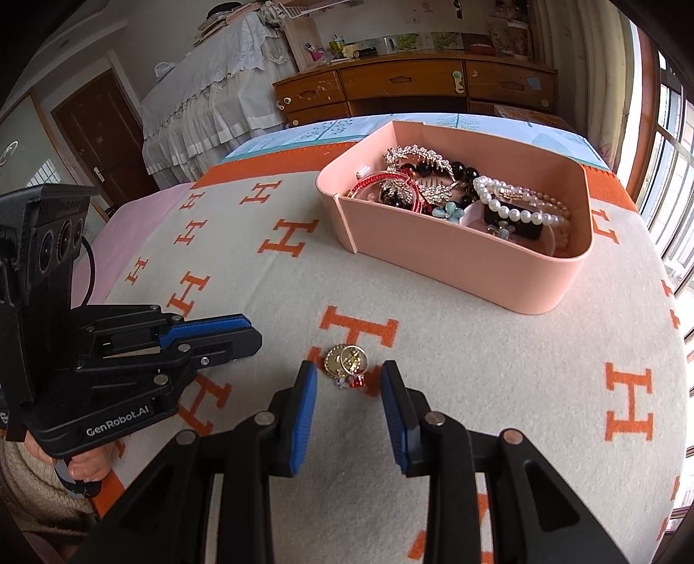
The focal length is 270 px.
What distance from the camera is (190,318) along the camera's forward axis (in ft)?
0.639

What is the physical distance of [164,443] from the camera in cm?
13.3

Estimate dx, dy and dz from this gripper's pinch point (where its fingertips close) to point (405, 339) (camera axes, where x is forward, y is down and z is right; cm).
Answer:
(0.9, -1.5, 3.0)

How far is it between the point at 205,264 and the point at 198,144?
1517mm

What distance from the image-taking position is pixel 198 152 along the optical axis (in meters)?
1.241

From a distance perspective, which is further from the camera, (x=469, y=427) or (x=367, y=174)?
(x=367, y=174)

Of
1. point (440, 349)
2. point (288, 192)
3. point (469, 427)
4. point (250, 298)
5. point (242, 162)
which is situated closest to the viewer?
point (469, 427)

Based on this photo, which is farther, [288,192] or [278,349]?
[288,192]

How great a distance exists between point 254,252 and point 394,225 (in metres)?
0.134

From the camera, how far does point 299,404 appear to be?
88mm

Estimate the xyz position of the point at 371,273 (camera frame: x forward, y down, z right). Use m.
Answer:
(0.170, -0.016, 0.015)

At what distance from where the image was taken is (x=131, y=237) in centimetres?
77.2

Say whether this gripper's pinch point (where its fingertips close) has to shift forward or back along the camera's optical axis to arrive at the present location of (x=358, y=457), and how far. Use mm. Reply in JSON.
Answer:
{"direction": "back", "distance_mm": 20}

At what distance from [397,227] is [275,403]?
106 millimetres

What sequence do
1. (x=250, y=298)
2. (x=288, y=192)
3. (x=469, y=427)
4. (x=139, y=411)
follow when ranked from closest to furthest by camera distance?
(x=139, y=411), (x=469, y=427), (x=250, y=298), (x=288, y=192)

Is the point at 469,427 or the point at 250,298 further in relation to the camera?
the point at 250,298

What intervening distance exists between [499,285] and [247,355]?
149mm

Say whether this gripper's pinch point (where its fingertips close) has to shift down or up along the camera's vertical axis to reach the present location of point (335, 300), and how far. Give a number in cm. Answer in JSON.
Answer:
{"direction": "up", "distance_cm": 3.5}

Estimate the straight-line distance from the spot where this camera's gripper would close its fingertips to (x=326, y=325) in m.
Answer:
0.037

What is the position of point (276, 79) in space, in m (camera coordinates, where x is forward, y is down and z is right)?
(0.972, -1.123, -0.364)

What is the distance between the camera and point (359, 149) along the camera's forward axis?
0.190 metres

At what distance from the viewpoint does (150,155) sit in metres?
1.488

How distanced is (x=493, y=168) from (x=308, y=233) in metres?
0.170

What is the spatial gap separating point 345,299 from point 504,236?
107 millimetres

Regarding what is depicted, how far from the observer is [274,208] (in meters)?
0.254

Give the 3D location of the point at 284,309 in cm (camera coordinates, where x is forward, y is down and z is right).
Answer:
(17.2, 0.7, -4.2)

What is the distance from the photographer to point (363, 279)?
16.9 centimetres
